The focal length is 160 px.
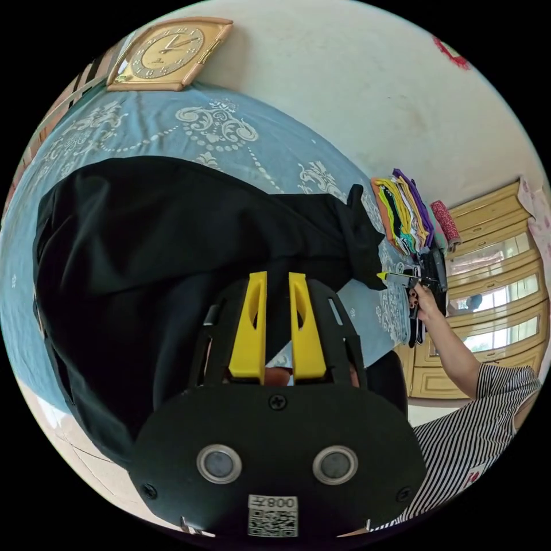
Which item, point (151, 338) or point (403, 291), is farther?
point (403, 291)

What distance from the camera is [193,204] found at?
24.3 centimetres

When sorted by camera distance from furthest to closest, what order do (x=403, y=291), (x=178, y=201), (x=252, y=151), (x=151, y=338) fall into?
1. (x=403, y=291)
2. (x=252, y=151)
3. (x=178, y=201)
4. (x=151, y=338)

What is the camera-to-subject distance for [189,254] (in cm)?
21.7

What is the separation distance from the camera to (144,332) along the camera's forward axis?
171mm

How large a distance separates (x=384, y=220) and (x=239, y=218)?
2.931 ft

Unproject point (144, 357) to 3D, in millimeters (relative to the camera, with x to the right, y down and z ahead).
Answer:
(-186, 108, 162)

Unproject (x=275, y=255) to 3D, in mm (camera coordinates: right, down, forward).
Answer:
(-5, -49, 313)

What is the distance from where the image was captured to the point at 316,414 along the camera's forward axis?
43mm

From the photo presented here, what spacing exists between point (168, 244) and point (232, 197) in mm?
154

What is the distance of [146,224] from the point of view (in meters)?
0.185

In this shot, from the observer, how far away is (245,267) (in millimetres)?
269

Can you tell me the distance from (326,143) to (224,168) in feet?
2.181

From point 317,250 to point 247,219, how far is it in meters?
0.179

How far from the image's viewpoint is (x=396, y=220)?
2.373ft

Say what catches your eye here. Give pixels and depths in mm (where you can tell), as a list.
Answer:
- striped shirt (477, 425)
- framed clock (167, 54)
- black pants (172, 247): 204 mm
- wooden cabinet (494, 286)
- blue patterned bedspread (189, 123)

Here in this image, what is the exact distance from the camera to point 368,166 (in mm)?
815

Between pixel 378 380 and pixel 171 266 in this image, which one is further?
pixel 378 380
